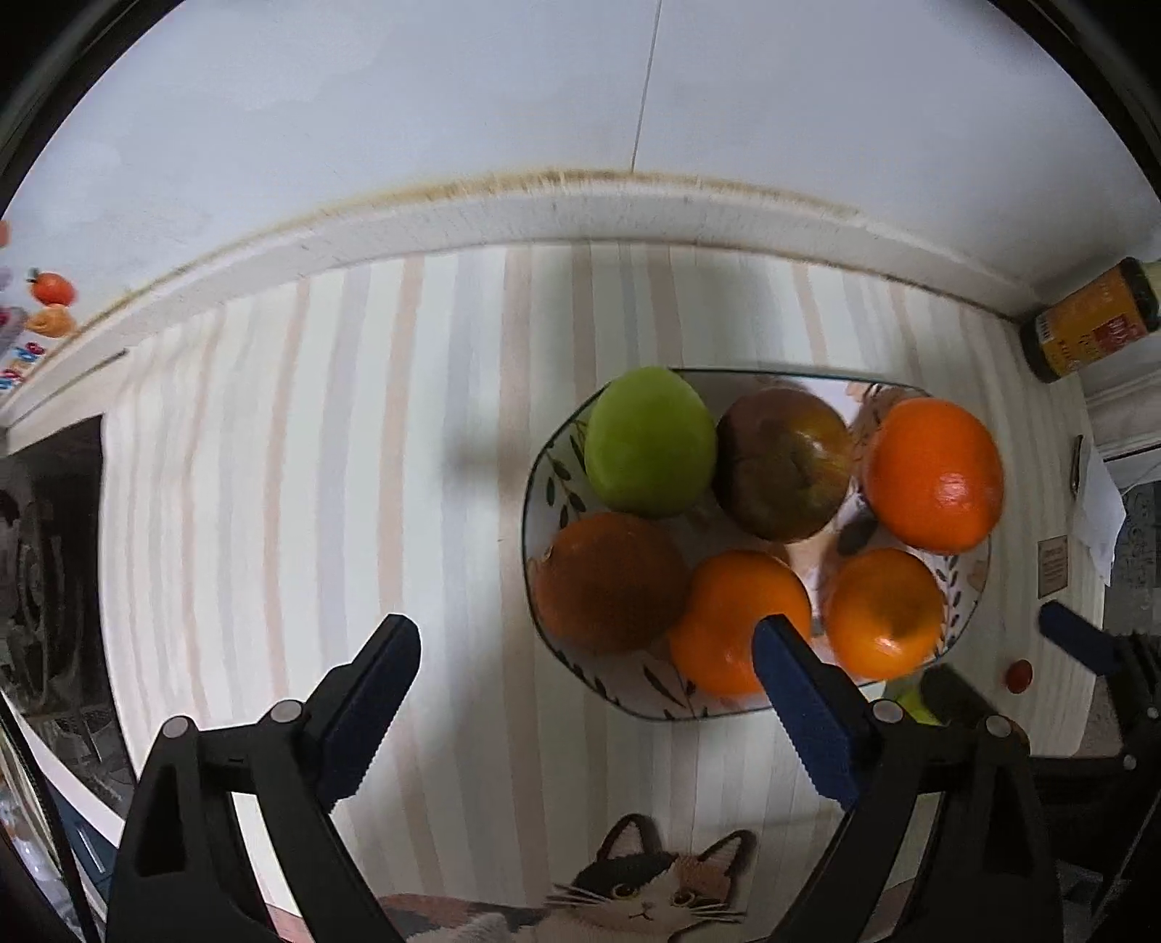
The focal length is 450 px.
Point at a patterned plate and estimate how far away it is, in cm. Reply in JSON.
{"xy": [643, 682], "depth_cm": 18.1}
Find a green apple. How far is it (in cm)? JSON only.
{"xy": [651, 443], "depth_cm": 15.4}
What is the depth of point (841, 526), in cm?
20.5
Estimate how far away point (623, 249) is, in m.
0.229
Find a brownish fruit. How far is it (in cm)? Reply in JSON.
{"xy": [610, 584], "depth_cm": 14.7}
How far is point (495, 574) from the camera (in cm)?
20.4
